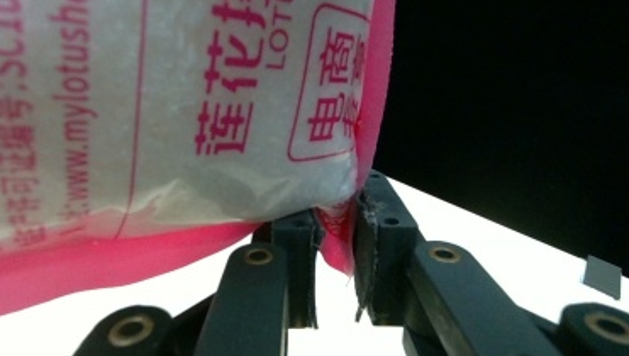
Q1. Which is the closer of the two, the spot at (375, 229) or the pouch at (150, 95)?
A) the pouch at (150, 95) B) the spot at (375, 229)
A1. A

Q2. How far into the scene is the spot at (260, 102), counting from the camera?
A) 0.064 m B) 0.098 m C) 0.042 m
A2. A

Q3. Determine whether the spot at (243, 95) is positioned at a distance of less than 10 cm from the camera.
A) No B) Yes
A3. B

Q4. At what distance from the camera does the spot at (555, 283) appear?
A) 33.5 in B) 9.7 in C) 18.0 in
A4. B

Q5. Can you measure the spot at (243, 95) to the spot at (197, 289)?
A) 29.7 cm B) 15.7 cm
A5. B

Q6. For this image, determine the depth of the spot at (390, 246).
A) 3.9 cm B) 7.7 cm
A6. B

